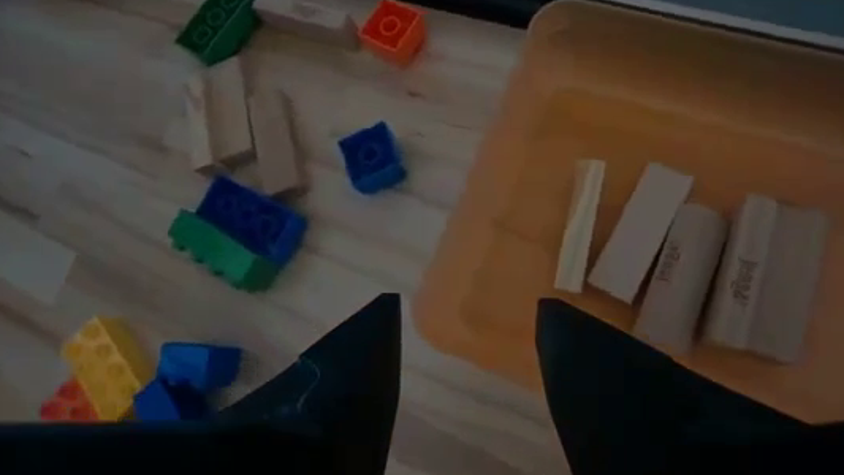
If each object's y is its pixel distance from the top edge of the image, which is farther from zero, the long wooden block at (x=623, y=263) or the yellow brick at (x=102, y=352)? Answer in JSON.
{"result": "the yellow brick"}

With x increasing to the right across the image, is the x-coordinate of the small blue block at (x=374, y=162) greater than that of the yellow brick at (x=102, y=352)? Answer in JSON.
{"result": "yes"}

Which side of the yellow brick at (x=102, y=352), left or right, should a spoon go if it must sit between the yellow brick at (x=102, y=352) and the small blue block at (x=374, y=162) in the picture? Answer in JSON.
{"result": "right"}

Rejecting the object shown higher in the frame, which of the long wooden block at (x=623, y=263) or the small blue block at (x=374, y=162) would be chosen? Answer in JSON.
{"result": "the long wooden block"}

